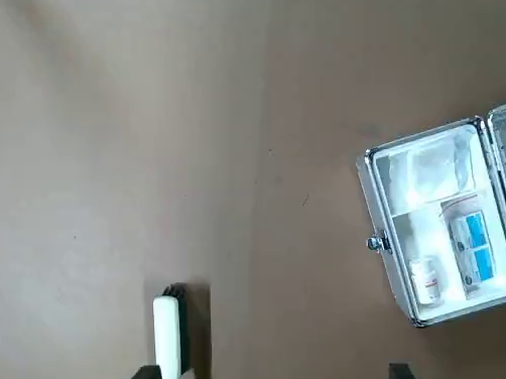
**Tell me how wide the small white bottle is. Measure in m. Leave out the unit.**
0.033

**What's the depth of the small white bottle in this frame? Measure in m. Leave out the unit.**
0.522

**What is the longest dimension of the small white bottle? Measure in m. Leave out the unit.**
0.062

